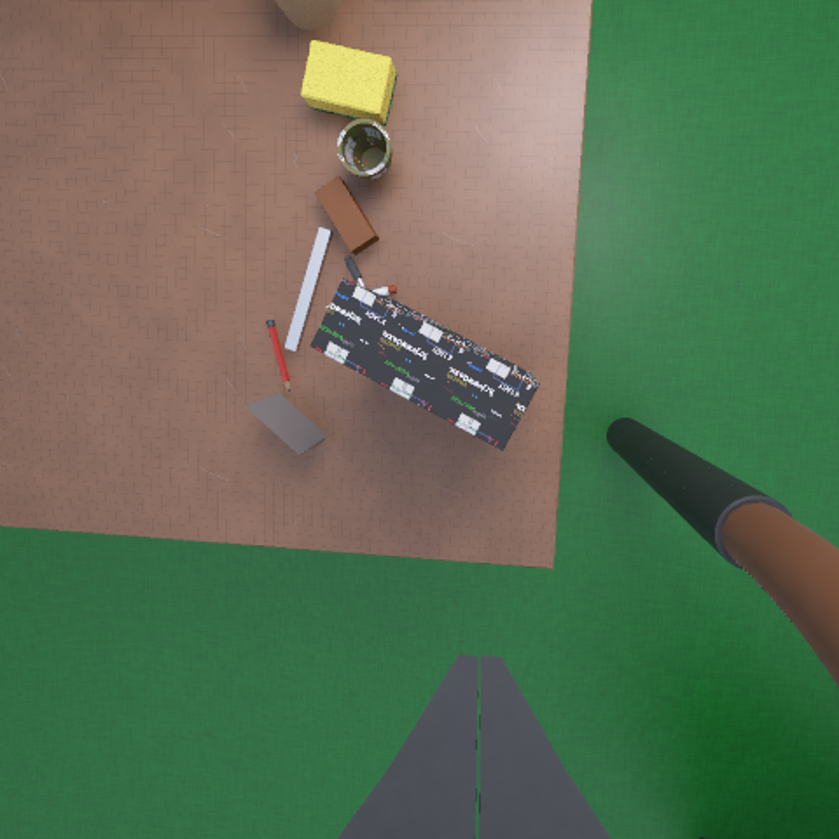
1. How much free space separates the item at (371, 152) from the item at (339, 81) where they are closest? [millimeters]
13
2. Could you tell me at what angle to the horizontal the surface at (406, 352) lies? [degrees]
0
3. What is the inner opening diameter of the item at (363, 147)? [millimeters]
49
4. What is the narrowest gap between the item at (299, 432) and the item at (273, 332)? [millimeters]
12
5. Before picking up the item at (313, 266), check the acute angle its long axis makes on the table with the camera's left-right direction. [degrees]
72
